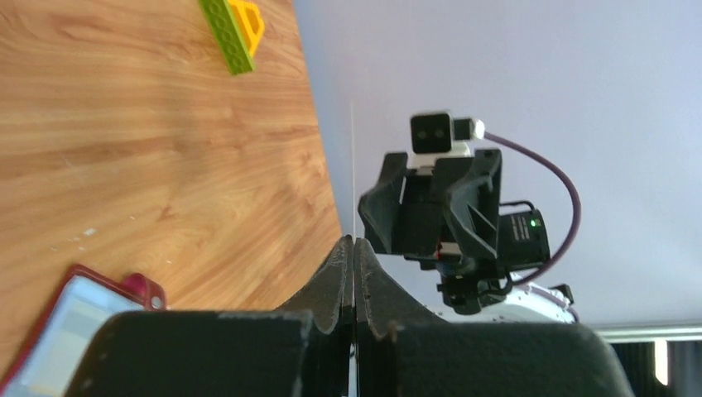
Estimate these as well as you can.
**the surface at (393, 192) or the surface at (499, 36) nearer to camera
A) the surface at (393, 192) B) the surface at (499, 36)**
A

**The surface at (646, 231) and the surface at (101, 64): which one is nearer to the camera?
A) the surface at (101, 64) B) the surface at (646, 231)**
A

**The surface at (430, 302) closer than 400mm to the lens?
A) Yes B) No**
B

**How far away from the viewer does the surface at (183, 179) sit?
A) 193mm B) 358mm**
B

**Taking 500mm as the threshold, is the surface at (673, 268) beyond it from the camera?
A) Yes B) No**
A

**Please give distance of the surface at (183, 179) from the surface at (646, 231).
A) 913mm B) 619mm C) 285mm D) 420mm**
A

